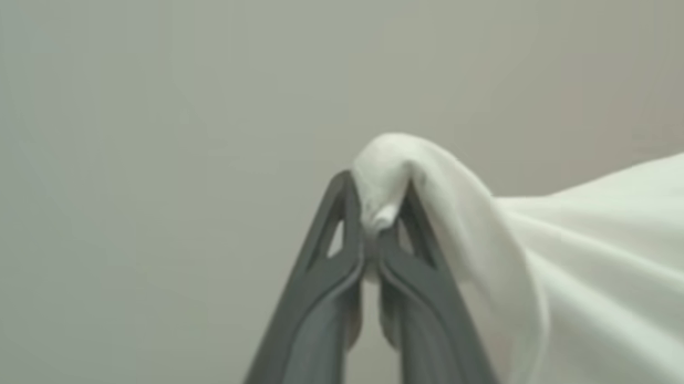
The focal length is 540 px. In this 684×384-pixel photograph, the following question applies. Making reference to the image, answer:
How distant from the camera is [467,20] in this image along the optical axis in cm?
29.5

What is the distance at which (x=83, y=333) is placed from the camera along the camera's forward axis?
1.153 feet

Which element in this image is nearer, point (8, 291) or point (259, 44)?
point (259, 44)

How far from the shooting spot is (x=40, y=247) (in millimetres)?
336

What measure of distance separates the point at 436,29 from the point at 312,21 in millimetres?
70

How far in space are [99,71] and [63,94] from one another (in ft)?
0.08

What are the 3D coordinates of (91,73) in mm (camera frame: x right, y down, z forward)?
(-142, -68, 302)

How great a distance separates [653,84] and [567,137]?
0.192 ft

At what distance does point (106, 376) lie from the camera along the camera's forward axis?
359mm

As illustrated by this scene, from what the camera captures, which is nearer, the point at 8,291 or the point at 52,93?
the point at 52,93

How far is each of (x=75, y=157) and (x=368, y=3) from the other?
0.19 m

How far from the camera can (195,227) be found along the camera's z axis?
12.94 inches

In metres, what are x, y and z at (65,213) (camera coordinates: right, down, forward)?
(-0.167, 0.012, 0.329)

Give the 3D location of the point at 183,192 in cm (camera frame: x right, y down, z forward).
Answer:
(-9.4, -0.1, 32.3)

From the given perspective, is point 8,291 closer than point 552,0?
No

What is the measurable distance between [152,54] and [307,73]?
0.09 m

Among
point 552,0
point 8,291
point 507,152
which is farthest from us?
point 8,291

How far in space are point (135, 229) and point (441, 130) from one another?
193 mm

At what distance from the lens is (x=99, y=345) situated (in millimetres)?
353

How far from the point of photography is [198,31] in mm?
295

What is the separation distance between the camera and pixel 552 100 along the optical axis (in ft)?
1.01

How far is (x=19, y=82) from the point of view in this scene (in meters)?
0.30

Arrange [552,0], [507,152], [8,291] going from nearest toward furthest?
1. [552,0]
2. [507,152]
3. [8,291]
